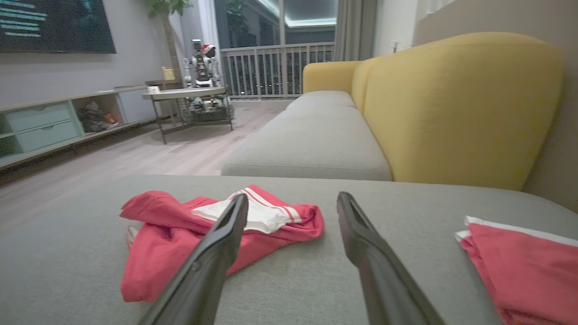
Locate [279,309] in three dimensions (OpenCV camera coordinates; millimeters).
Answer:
(-10, 151, 229)

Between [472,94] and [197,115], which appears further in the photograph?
[197,115]

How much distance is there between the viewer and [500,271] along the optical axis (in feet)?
0.682

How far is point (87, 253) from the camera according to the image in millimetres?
316

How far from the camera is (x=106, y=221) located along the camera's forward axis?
1.264 ft

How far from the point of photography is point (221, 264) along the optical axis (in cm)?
7.8

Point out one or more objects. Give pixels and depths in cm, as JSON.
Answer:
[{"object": "red garment", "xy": [180, 234], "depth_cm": 28.4}]

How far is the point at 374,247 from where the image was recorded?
0.249ft

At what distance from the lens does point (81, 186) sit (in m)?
1.359

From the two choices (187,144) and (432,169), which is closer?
(432,169)

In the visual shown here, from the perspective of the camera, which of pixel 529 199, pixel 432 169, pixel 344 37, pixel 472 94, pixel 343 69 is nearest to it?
pixel 529 199

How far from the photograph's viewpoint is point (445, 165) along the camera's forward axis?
55.0cm

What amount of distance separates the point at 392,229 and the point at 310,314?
17.7cm

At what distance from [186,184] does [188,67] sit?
8.469ft

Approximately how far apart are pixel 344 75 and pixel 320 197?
2.319m

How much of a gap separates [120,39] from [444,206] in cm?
321.2

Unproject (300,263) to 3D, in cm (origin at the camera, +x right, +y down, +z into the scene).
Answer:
(1.4, 12.5, 27.7)

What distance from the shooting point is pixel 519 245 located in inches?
9.35
